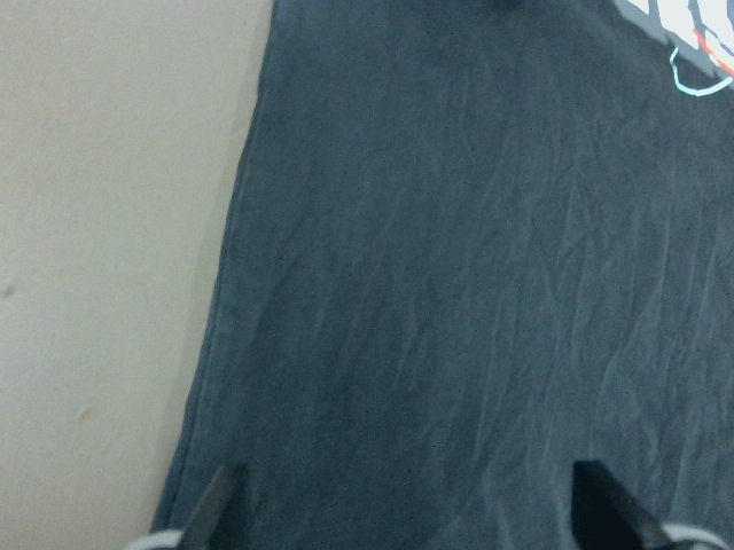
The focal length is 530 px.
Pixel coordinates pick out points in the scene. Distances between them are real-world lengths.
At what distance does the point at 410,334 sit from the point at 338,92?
136 mm

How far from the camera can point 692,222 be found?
1.279 ft

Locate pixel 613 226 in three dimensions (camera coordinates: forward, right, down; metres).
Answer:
(0.350, 0.161, -0.034)

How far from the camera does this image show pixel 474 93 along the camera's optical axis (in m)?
0.335

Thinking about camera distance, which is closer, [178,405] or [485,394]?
[178,405]

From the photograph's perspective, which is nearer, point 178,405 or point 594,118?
point 178,405

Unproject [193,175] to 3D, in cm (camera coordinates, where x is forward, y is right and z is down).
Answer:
(23.8, -7.8, -4.6)

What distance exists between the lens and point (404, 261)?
27.3cm

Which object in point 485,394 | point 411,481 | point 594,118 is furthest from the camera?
point 594,118

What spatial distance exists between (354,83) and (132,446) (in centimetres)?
21.3

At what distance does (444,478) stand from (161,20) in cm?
25.3

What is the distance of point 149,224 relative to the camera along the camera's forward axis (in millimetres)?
223

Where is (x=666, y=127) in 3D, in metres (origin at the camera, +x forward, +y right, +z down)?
(0.425, 0.239, -0.120)

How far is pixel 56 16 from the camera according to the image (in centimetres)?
23.1

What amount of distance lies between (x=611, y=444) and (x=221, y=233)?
9.25 inches

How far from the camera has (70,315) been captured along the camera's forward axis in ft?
0.655

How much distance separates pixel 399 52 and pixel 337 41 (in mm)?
41

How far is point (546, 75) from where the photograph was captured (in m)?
0.372

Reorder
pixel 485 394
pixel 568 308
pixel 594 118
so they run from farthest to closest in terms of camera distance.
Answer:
pixel 594 118 → pixel 568 308 → pixel 485 394

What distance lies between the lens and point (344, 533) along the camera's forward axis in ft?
0.717

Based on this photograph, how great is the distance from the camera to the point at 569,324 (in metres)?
0.307

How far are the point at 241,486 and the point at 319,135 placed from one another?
0.190m

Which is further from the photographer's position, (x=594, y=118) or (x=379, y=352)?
(x=594, y=118)
